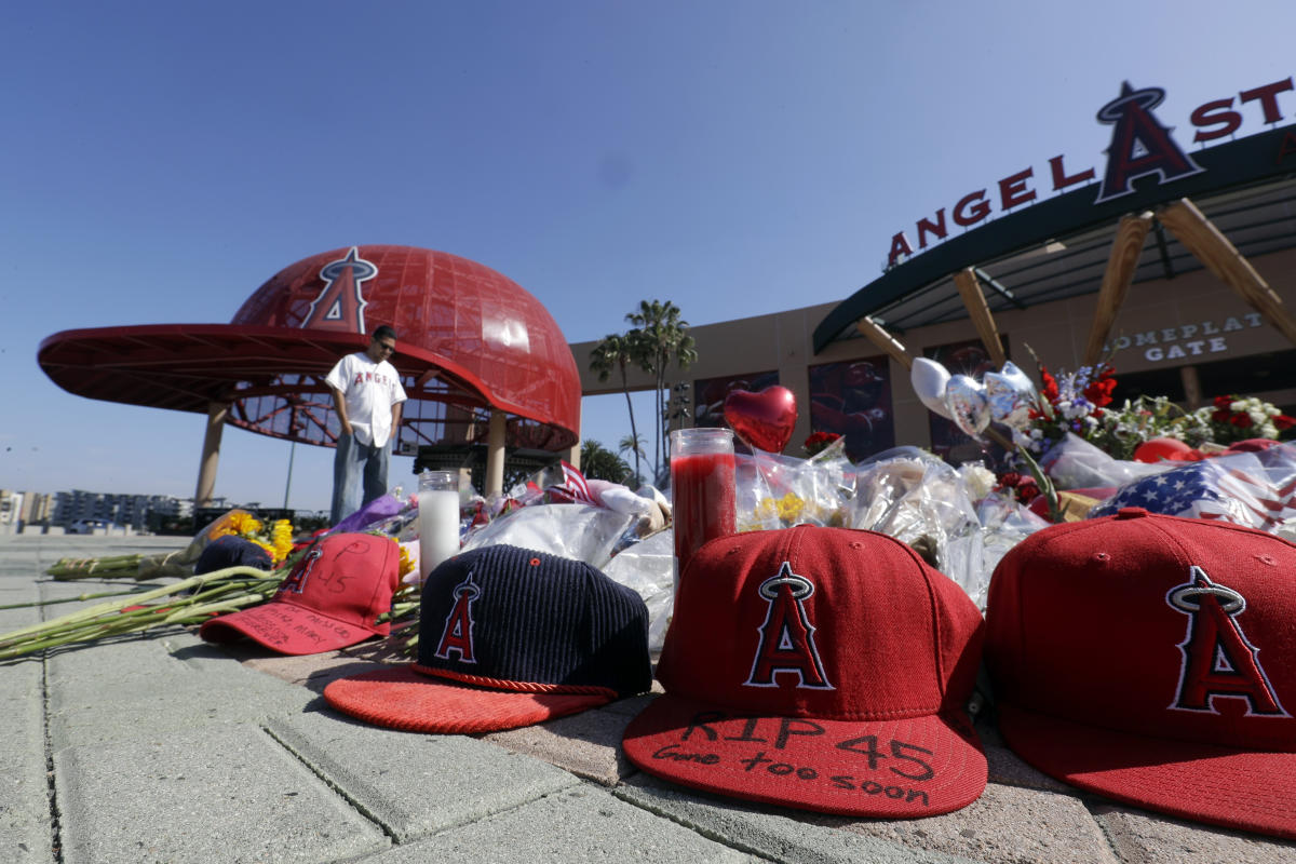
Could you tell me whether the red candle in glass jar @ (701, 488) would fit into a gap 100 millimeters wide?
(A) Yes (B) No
A
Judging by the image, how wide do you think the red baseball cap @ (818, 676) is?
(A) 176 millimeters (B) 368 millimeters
A
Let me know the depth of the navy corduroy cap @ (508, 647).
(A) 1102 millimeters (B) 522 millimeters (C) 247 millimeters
B
